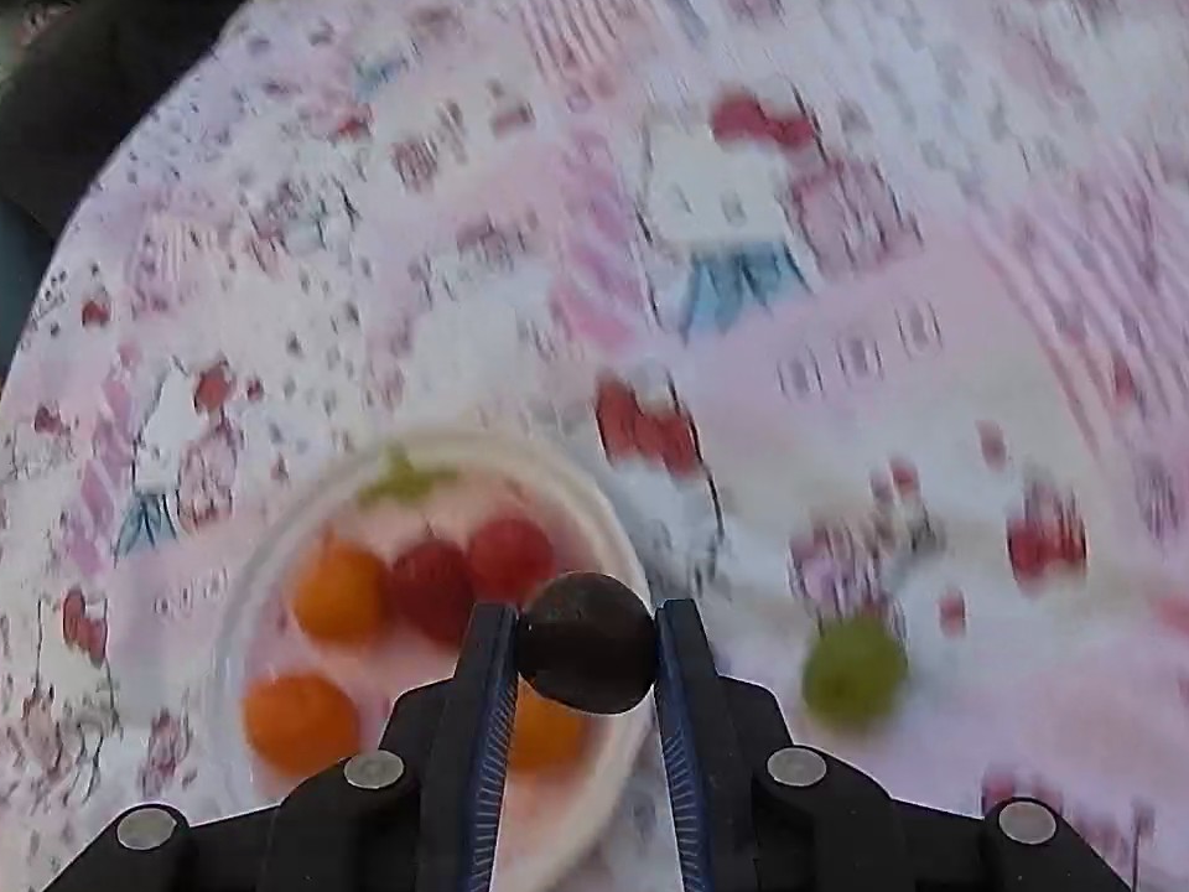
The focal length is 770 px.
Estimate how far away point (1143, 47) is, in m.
0.239
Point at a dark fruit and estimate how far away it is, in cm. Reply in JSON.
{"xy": [588, 643], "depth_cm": 11.3}
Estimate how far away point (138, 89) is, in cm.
74.8
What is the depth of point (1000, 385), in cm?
21.6
